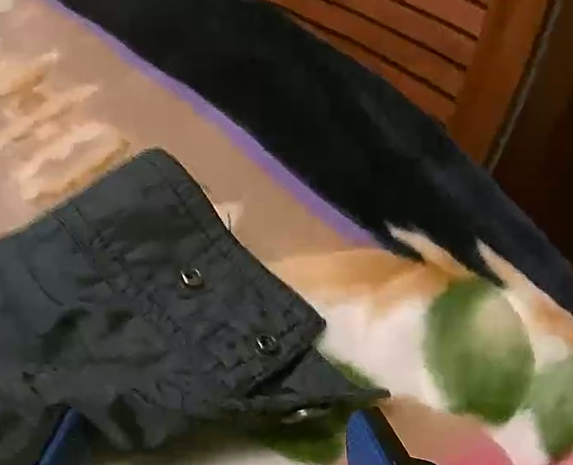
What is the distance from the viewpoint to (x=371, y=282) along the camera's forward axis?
19.5 centimetres

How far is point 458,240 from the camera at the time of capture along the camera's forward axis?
8.79 inches

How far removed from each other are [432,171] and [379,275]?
3.20 inches

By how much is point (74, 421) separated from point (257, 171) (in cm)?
15.4

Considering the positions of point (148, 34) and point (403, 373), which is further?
point (148, 34)

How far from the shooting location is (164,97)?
25.5cm

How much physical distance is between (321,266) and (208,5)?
0.724 ft

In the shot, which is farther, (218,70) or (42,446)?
(218,70)

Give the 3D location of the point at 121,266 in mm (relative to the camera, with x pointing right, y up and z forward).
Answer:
(-53, -10, 154)

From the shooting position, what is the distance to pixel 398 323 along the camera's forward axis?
18.3cm

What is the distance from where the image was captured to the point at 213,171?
22.4 centimetres

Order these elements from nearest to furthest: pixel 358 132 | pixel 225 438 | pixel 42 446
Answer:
pixel 42 446 → pixel 225 438 → pixel 358 132

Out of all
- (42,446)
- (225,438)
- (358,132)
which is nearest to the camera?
(42,446)

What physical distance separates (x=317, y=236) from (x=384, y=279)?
34 mm

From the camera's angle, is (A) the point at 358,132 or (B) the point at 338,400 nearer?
(B) the point at 338,400

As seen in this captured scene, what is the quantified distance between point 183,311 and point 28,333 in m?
0.049

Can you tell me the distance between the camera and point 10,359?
129mm

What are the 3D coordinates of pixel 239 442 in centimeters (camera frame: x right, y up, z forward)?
(-1.3, -6.4, 14.2)

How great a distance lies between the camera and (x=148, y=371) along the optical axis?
0.136 m

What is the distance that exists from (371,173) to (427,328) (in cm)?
8.7

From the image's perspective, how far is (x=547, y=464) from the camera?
0.493 feet

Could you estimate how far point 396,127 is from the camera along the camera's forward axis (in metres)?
0.264

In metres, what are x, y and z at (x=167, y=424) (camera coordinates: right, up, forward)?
(-0.033, -0.054, 0.129)
